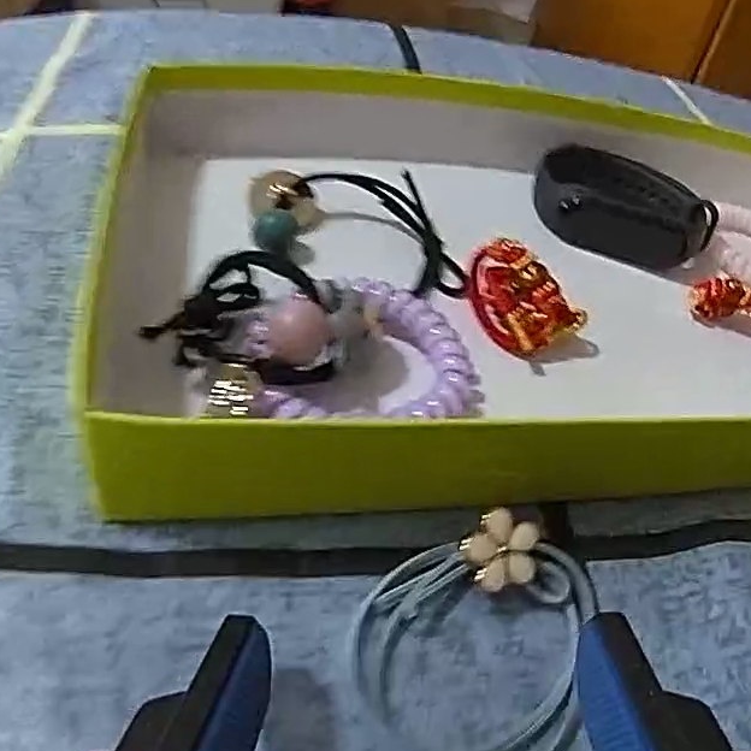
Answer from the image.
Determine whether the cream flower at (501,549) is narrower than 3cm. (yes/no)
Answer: yes
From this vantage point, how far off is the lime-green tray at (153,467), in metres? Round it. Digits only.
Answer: 0.13
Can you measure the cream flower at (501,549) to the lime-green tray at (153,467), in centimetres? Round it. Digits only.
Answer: 7
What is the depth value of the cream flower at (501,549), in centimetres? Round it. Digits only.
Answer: 14
